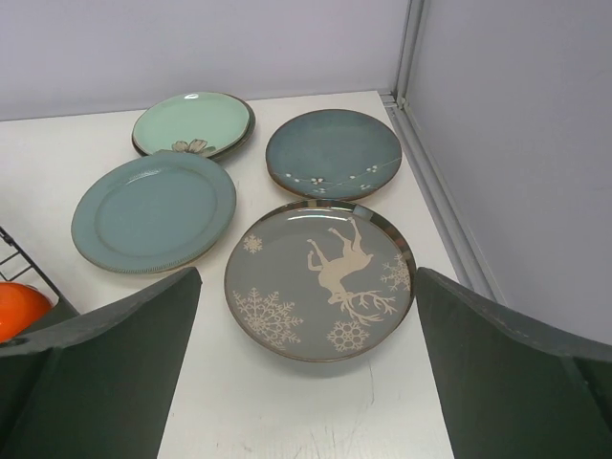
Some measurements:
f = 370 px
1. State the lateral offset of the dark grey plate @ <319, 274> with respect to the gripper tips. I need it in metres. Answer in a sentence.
The TCP must translate sideways to align with the dark grey plate @ <319, 274>, by 0.017 metres to the right.
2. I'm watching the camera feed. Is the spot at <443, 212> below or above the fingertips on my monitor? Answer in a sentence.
The spot at <443, 212> appears above the fingertips in the frame.
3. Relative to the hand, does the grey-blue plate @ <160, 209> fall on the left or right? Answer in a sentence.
With respect to the fingers, the grey-blue plate @ <160, 209> is located on the left.
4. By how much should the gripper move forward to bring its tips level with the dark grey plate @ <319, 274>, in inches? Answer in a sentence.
In the gripper's forward direction, the gap from the tips to the dark grey plate @ <319, 274> measures 6.7 inches.
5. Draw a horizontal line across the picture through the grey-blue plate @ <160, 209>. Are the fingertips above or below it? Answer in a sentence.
In the picture, the fingertips are below the grey-blue plate @ <160, 209>.
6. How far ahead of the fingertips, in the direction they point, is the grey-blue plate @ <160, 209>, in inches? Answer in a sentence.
Along the tool axis, the grey-blue plate @ <160, 209> sits beyond the tool tip by 11.1 inches.
